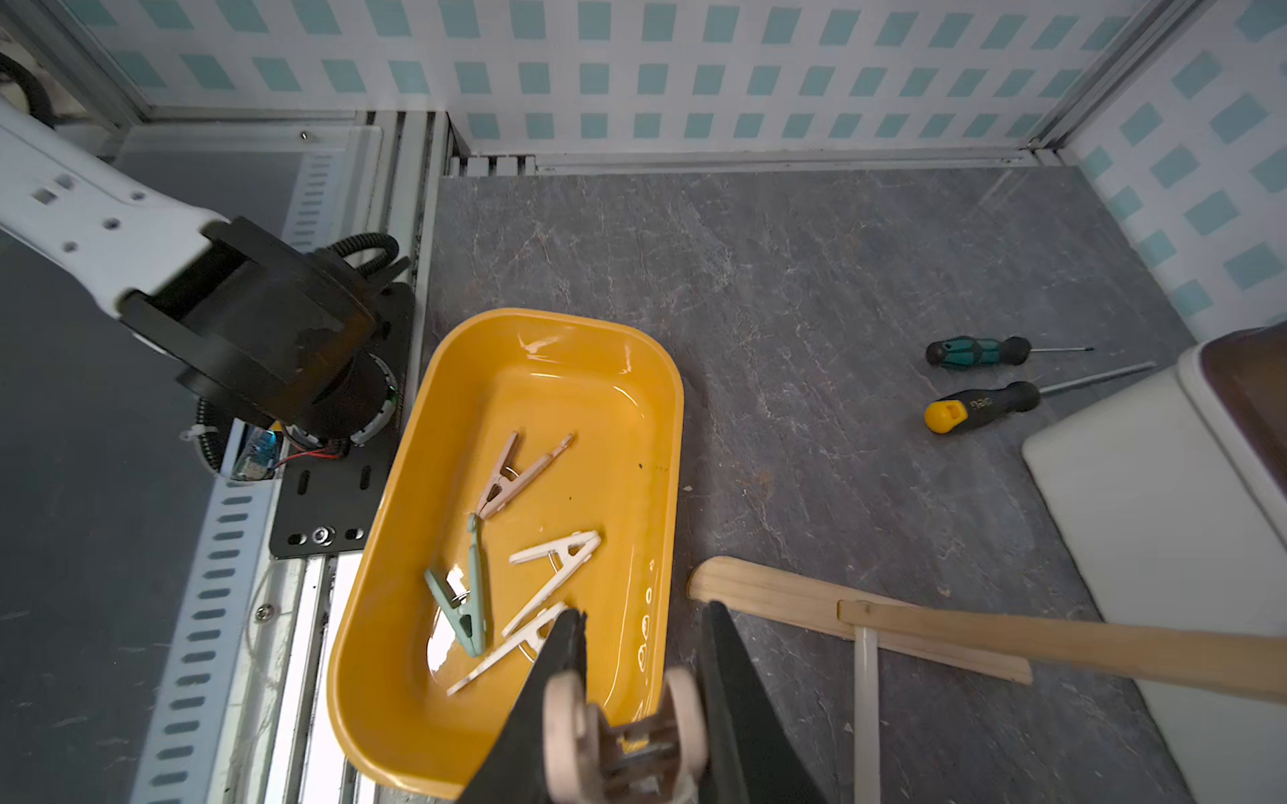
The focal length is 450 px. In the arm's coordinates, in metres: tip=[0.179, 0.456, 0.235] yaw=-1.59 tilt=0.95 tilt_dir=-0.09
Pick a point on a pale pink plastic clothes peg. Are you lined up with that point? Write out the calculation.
Pale pink plastic clothes peg: pixel (613, 731)
Going straight down, the gripper lands at: (601, 644)
Gap right in the image ≈ -0.005 m, after correcting for the viewing angle (in raw pixels, the point is right of the landing spot)
Gap up in the image ≈ -0.013 m
Image right, in the arm's axes = (cos(yaw), sin(yaw)) = (cos(-1.59), sin(-1.59)) = (-0.019, -1.000)
Image up, in the arm's axes = (-sin(yaw), cos(yaw)) = (1.000, -0.019)
Move = gap right × image right + gap up × image up = -0.005 × (-0.019, -1.000) + (-0.013) × (1.000, -0.019) = (-0.013, 0.005) m
Target = tip + move = (0.179, 0.456) + (-0.013, 0.005) = (0.166, 0.461) m
Length of the move = √((-0.013)² + 0.005²) = 0.014 m
Lined up (within 0.02 m)? 0.014 < 0.02, so yes
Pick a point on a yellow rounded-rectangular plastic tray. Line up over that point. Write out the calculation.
Yellow rounded-rectangular plastic tray: pixel (671, 431)
Going straight down, the gripper lands at: (601, 644)
Gap right in the image ≈ 0.037 m
Gap up in the image ≈ 0.112 m
Image right, in the arm's axes = (cos(yaw), sin(yaw)) = (cos(-1.59), sin(-1.59)) = (-0.019, -1.000)
Image up, in the arm's axes = (-sin(yaw), cos(yaw)) = (1.000, -0.019)
Move = gap right × image right + gap up × image up = 0.037 × (-0.019, -1.000) + 0.112 × (1.000, -0.019) = (0.111, -0.039) m
Target = tip + move = (0.179, 0.456) + (0.111, -0.039) = (0.290, 0.417) m
Length of the move = √(0.111² + (-0.039)²) = 0.118 m
Lined up before moving (within 0.02 m)? 0.118 ≥ 0.02, so no
